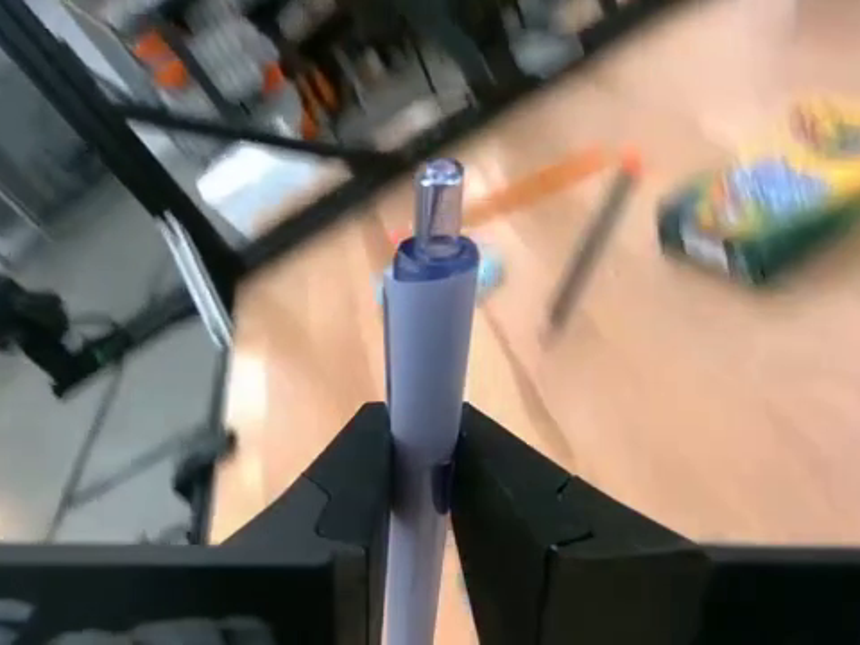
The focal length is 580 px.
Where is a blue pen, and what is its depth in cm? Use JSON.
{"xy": [421, 341], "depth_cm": 7.7}
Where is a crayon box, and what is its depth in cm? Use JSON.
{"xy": [785, 187], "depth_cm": 28.6}
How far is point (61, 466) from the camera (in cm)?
242.3
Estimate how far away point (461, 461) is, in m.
0.09
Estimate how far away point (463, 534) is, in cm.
8.9
